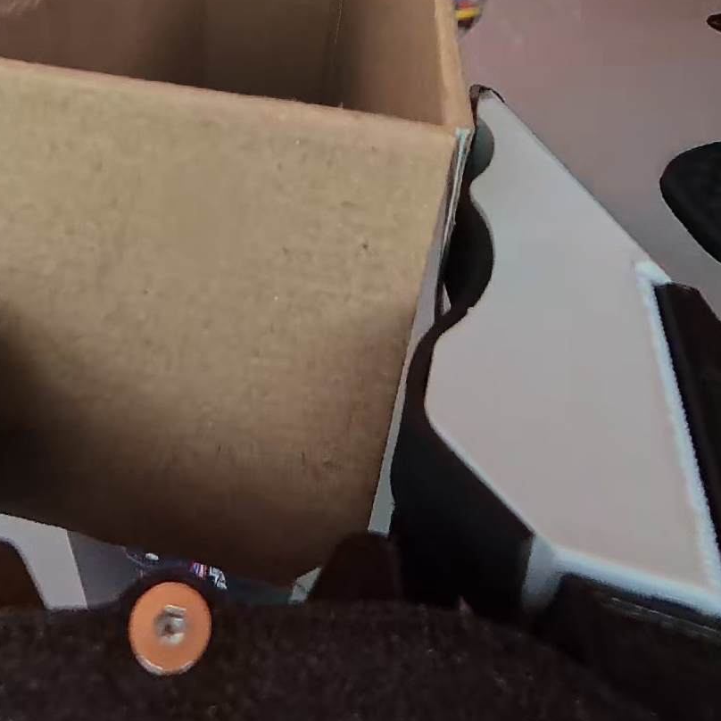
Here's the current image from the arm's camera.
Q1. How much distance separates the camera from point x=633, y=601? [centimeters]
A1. 7.0 cm

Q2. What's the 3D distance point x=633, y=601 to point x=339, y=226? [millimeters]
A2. 46 mm

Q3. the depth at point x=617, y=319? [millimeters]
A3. 93 mm

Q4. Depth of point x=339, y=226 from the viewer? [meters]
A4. 0.090 m

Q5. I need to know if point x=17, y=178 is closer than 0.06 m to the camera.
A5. Nope

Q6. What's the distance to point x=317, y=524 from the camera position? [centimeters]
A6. 11.6 cm

